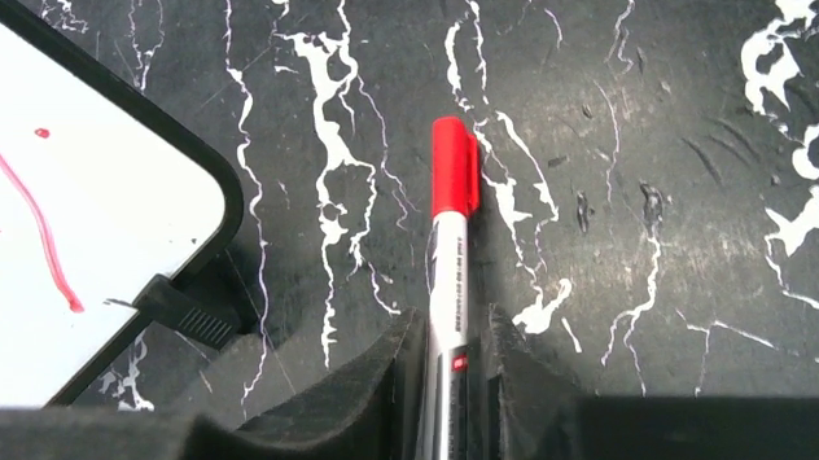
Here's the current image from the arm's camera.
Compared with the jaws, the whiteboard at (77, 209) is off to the left.
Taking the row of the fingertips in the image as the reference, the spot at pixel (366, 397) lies below it.
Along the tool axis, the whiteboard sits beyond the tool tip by 32 mm.
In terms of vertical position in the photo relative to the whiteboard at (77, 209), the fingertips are further down.
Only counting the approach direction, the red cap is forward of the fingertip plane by 62 mm.
